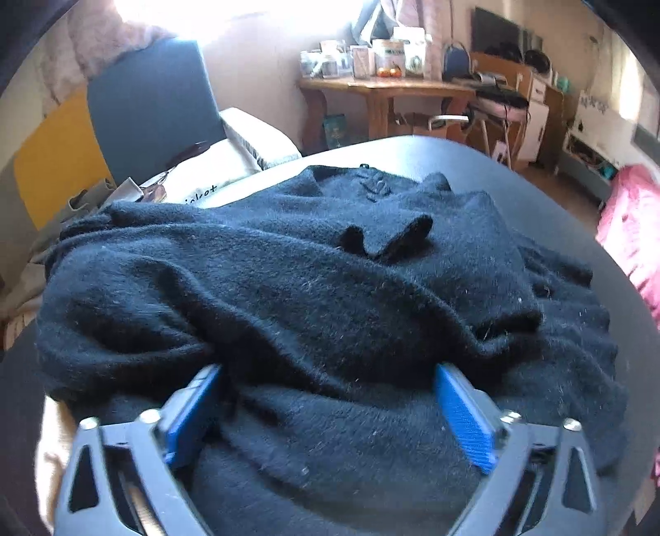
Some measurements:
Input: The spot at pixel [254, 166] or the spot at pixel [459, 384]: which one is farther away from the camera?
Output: I'd go with the spot at pixel [254, 166].
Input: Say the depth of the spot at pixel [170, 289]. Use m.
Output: The spot at pixel [170, 289] sits about 0.097 m away.
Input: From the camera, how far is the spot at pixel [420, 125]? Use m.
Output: The camera is 0.687 m from the spot at pixel [420, 125].
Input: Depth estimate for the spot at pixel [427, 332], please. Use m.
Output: About 0.093 m from the camera.
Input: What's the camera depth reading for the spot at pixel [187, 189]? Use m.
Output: Looks like 0.457 m.
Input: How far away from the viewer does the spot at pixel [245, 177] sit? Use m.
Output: About 0.480 m.
